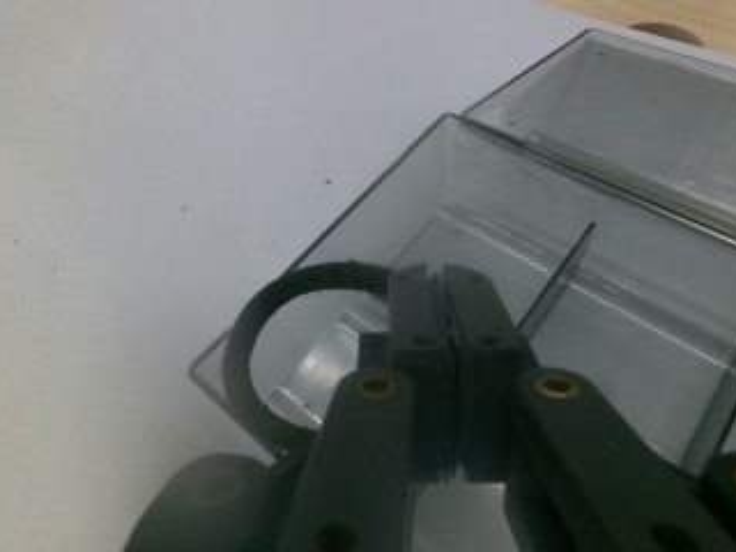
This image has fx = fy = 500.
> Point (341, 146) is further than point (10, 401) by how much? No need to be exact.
approx. 4 centimetres
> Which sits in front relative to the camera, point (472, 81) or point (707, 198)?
point (707, 198)
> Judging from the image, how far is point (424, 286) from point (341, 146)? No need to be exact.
approx. 16 centimetres
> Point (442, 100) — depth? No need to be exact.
approx. 24 centimetres
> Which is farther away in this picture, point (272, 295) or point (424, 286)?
point (272, 295)
